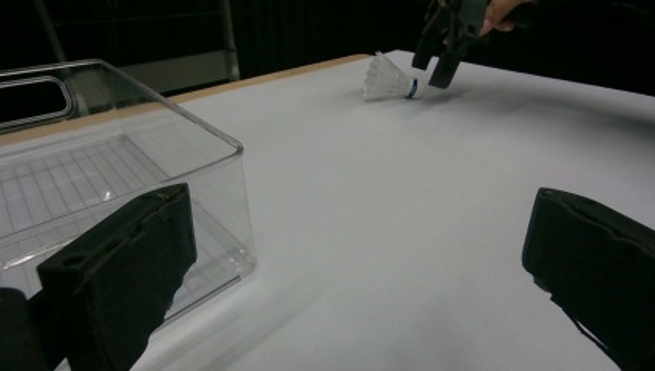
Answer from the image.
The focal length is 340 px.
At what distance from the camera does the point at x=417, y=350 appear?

About 15.6 centimetres.

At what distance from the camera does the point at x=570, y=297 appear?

About 7.4 centimetres.

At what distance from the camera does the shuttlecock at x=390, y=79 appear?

About 42.1 centimetres.

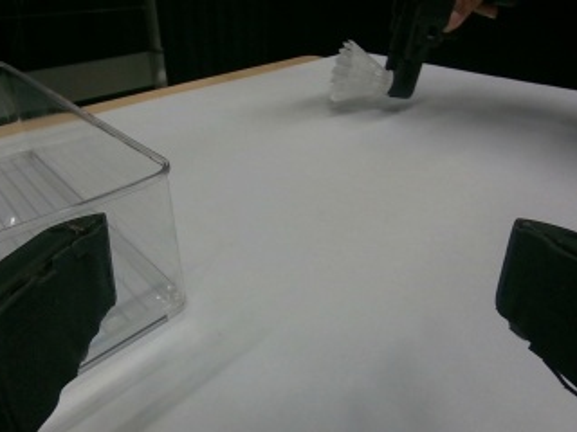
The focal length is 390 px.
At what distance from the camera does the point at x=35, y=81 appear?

About 24.4 centimetres.

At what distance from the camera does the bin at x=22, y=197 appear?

About 27.1 centimetres.

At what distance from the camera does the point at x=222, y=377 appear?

About 16.2 centimetres.

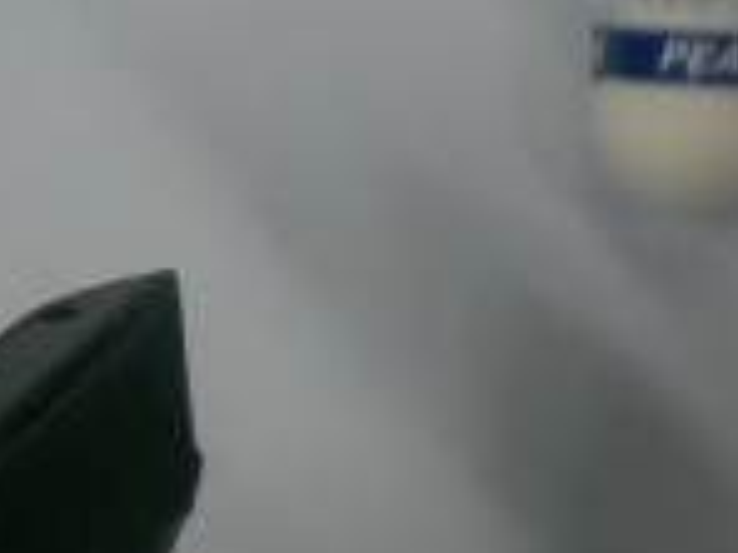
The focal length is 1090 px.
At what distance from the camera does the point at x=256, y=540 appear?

About 14.6 centimetres.

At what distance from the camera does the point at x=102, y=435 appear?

About 8.2 centimetres.

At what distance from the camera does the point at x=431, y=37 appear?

About 14.1 centimetres.

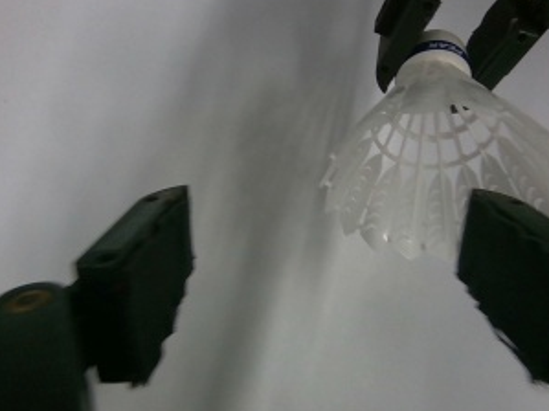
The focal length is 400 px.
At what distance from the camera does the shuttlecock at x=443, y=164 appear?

About 12.7 centimetres.

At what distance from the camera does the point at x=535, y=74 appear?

About 22.8 centimetres.

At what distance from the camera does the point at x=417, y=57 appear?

About 13.2 centimetres.

